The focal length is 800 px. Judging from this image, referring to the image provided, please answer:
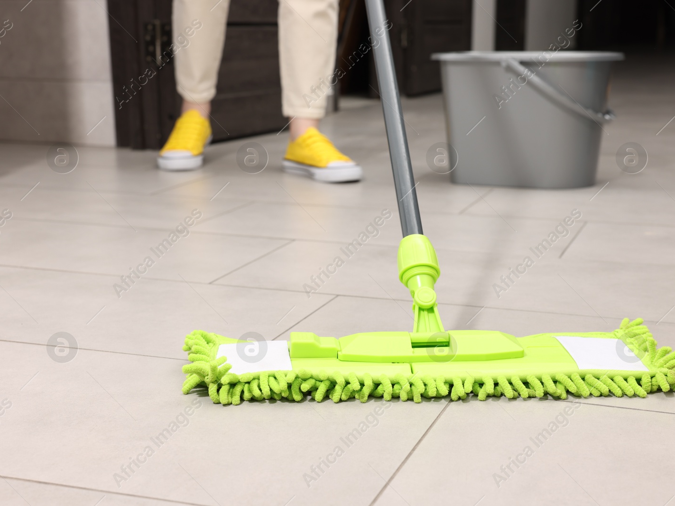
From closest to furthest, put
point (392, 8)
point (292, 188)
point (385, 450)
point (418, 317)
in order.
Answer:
point (385, 450), point (418, 317), point (292, 188), point (392, 8)

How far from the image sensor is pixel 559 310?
0.98m

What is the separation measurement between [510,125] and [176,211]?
754mm

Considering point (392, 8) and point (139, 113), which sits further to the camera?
point (392, 8)

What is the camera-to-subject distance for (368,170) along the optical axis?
206cm

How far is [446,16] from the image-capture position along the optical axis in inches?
182

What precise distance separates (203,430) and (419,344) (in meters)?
0.21

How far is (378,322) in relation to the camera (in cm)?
94

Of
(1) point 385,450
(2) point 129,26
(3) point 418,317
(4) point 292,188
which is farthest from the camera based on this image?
(2) point 129,26

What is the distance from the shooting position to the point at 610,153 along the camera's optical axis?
2.29 metres

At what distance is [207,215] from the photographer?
154 centimetres

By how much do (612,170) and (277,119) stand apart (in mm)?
1245

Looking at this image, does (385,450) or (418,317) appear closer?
(385,450)

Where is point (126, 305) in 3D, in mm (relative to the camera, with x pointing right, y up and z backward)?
(-263, -66, -998)

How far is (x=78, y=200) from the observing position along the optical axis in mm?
1686

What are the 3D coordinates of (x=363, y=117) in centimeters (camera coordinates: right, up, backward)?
(11, 56, -332)

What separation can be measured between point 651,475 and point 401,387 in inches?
8.5

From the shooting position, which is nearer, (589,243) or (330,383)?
(330,383)

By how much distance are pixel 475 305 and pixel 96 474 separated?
21.7 inches

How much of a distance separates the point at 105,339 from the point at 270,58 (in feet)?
6.70

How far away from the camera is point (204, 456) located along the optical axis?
0.62m

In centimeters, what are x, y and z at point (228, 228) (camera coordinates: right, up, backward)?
(-20, 4, -143)

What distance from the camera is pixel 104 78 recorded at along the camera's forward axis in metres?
2.45
